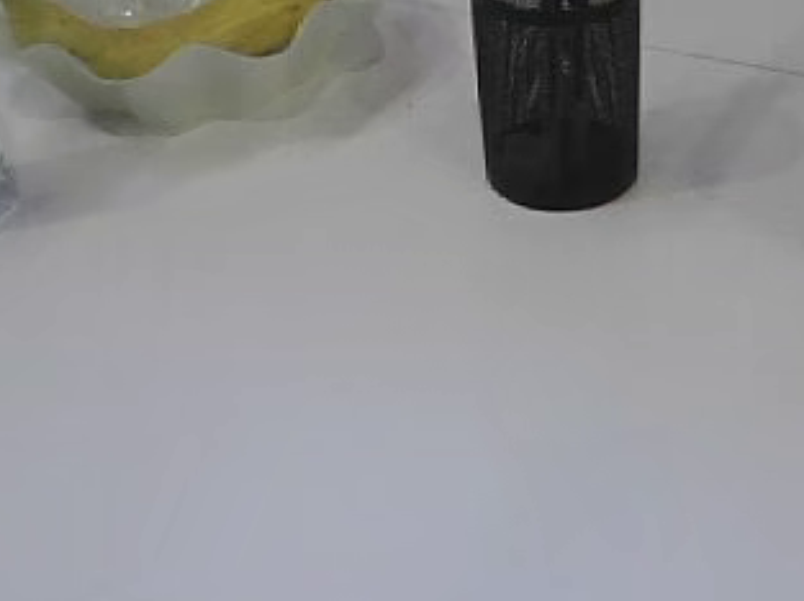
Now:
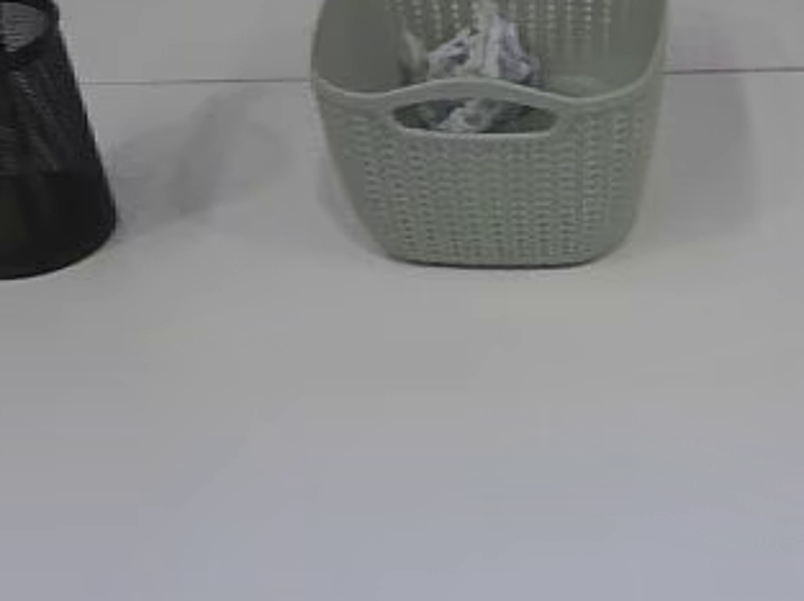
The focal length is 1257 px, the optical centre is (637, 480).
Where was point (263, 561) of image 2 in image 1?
[681, 529]
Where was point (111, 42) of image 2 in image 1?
[673, 11]
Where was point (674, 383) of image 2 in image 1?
out of view
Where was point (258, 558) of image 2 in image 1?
[677, 525]
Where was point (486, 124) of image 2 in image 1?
out of view
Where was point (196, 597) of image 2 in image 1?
[614, 544]
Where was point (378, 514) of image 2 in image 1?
[798, 519]
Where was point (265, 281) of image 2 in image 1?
[751, 266]
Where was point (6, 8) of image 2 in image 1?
out of view
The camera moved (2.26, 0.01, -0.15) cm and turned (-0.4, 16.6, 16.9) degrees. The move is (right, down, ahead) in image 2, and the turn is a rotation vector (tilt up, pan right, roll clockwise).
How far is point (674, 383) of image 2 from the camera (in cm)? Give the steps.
Match in image 1: out of view, so can't triangulate
Depth ≈ 52.7 cm
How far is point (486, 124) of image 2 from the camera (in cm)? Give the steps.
Match in image 1: out of view, so can't triangulate
Depth ≈ 65.7 cm
